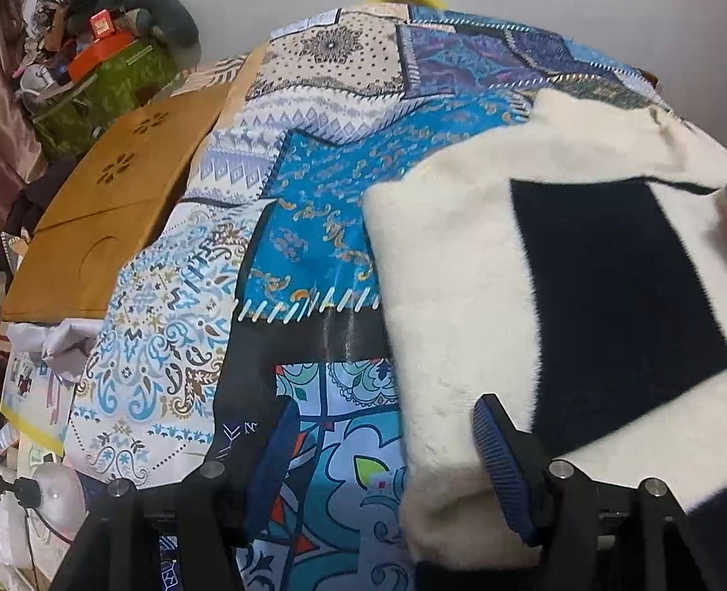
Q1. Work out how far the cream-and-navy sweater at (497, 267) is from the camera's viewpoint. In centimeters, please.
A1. I'd say 15.2 centimeters.

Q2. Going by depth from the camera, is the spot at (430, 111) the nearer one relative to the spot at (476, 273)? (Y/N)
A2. N

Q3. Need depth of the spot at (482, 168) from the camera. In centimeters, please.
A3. 19.6 centimeters.

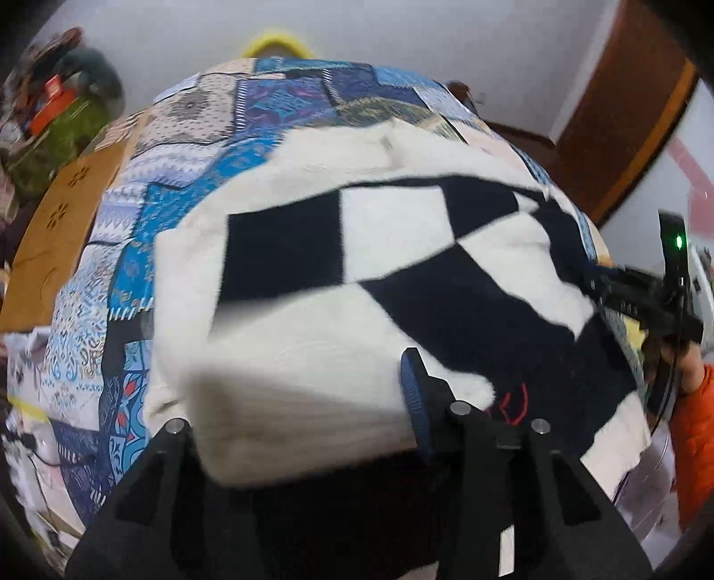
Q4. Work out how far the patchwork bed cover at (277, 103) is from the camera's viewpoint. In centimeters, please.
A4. I'd say 43.6 centimeters.

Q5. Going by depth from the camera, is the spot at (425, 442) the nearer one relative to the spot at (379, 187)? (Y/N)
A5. Y

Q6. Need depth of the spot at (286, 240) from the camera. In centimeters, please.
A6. 20.5 centimeters.

